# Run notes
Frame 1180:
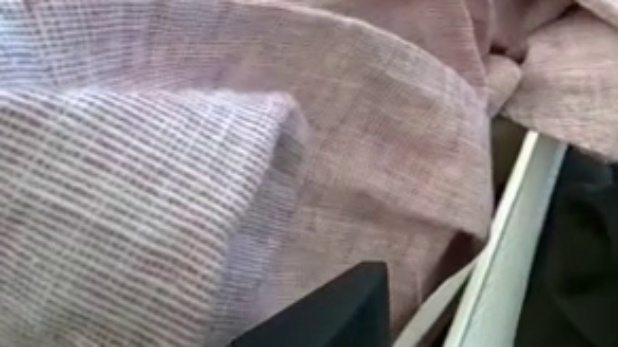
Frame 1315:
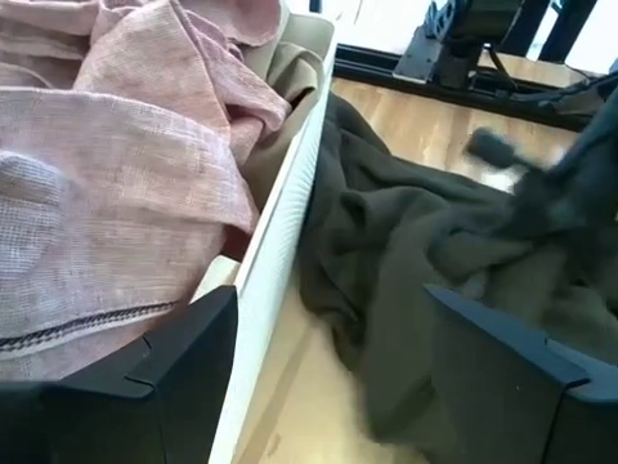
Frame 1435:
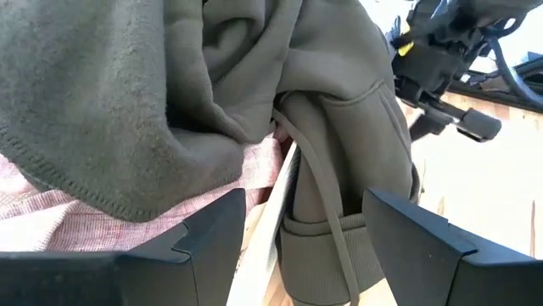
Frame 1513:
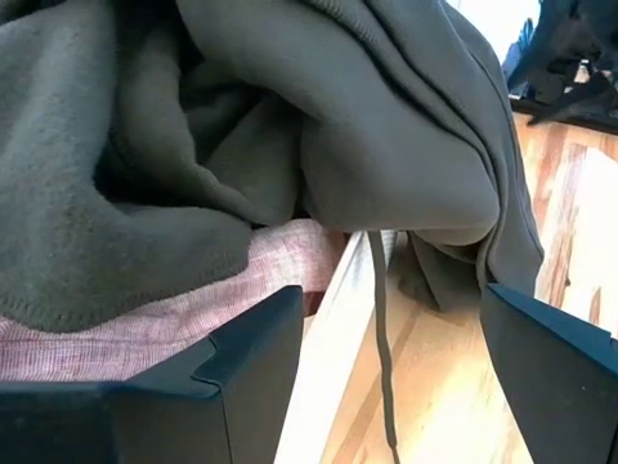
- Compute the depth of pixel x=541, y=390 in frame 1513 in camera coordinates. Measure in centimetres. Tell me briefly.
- Roughly 7.3 cm.
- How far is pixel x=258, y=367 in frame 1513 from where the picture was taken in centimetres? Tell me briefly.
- About 7.4 cm.
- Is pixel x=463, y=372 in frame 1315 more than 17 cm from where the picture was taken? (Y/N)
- N
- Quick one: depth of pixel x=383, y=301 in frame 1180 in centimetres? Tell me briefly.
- Estimated at 10.2 cm.
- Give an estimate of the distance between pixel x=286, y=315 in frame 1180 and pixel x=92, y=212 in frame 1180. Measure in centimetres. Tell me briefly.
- Straight line: 7.1 cm.
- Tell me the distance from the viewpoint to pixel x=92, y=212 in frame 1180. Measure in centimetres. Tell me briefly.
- 14.6 cm or so.
